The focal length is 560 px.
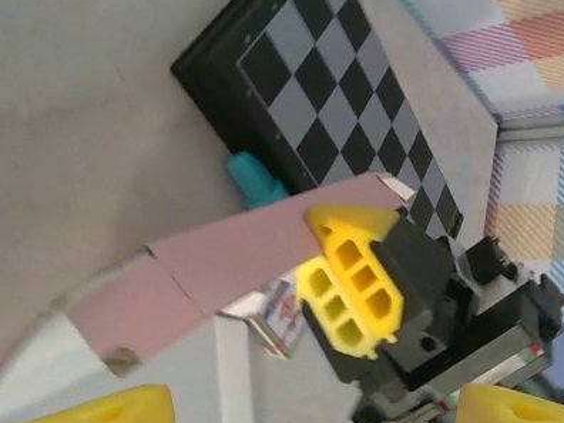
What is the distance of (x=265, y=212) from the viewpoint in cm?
22.1

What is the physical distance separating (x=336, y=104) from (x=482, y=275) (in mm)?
218

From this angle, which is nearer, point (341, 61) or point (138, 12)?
point (138, 12)

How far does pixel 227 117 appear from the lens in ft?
1.298

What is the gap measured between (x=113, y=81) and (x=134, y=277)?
0.224 m

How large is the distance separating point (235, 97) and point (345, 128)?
12.2 centimetres

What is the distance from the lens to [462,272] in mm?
277

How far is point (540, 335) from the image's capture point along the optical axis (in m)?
0.199

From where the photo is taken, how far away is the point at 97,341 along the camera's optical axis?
14.9 cm

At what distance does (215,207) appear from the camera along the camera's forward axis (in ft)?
1.359

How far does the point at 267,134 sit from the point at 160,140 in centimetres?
7.3

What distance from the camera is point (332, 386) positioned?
1.704ft

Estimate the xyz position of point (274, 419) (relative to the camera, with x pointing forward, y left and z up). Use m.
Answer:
(0.460, 0.006, -0.170)

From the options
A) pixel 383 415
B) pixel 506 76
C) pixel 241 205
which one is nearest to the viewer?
pixel 383 415

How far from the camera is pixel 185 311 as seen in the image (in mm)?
160

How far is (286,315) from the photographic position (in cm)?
44.4

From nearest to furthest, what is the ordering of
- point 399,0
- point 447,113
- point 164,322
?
1. point 164,322
2. point 399,0
3. point 447,113

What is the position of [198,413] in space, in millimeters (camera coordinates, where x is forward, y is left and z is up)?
(402, 59, -144)

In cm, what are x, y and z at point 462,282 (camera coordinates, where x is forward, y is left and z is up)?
(24.9, -8.1, -3.2)

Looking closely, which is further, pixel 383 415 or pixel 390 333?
pixel 383 415

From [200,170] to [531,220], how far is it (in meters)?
0.617
